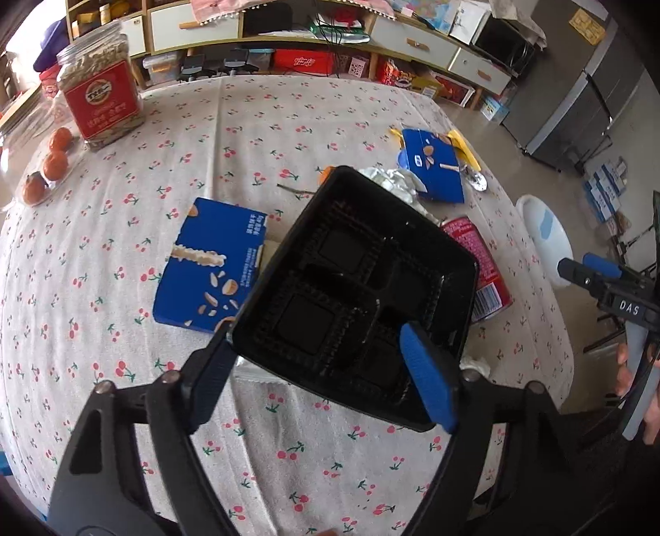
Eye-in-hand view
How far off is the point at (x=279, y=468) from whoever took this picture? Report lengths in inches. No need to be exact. 5 inches
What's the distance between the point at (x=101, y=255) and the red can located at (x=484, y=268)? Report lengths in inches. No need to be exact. 12 inches
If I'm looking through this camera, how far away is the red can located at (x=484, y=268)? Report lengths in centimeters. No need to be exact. 17 centimeters
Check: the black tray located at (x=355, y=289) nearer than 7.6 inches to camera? yes
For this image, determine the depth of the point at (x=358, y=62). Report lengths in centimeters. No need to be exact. 96 centimeters
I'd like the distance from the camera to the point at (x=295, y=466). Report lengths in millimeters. 126 millimeters
